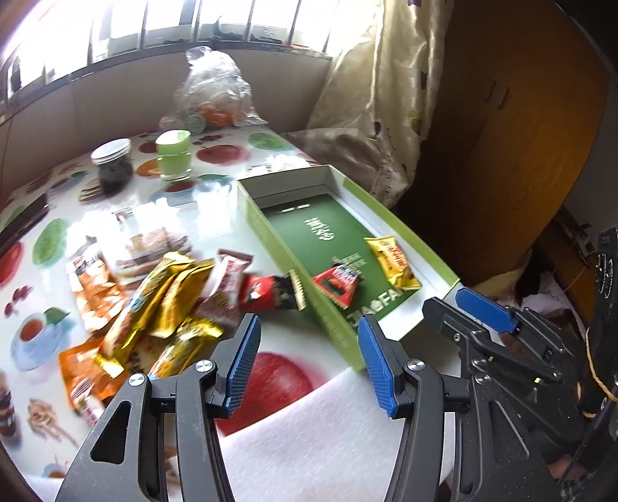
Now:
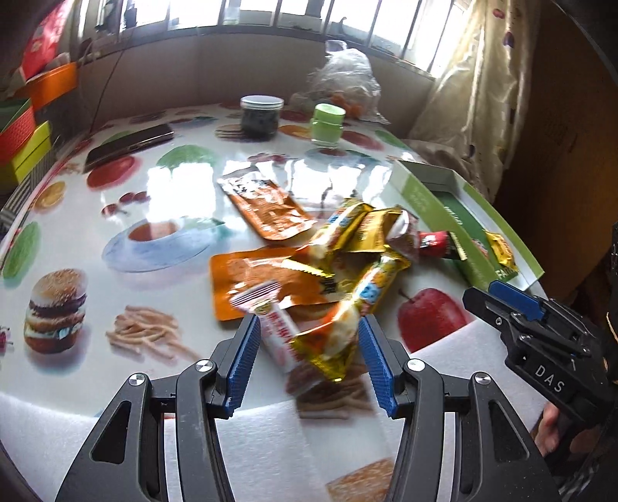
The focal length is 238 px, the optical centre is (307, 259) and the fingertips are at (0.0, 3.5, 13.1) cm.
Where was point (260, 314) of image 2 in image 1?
[82, 409]
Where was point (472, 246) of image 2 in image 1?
[320, 284]
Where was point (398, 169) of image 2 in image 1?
[239, 192]
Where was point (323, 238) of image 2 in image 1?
[114, 331]
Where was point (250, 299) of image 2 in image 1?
[79, 394]
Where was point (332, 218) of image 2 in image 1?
[131, 298]
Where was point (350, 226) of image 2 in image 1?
[151, 301]
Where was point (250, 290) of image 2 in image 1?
[79, 386]
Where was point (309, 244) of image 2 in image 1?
[105, 339]
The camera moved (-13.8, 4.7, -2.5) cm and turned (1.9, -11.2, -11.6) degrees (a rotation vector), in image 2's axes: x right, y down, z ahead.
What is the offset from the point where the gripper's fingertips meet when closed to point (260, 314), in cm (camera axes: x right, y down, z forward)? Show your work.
Same point in image 1: (82, 409)
Lens distortion: too large to triangulate
Estimated depth ~ 13.9 cm
Right of the camera ~ -2.8 cm
Down from the camera ~ 3.4 cm
From the fingertips = (right, down, depth) - fingertips = (-2.8, 3.4, 13.9) - (0.0, 3.5, 13.1) = (-2.8, -0.1, 0.8) cm
Would the fingertips close on that exact spot? maybe
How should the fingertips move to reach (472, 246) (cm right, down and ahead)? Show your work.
Same point in image 1: (320, 284)
Lens distortion: too large to triangulate
Estimated depth ~ 20.5 cm
Right of the camera ~ 17.4 cm
Down from the camera ~ -1.3 cm
From the fingertips = (right, down, depth) - fingertips = (17.4, -1.3, 20.5) - (0.0, 3.5, 13.1) = (17.4, -4.8, 7.4) cm
Would the fingertips close on that exact spot? no
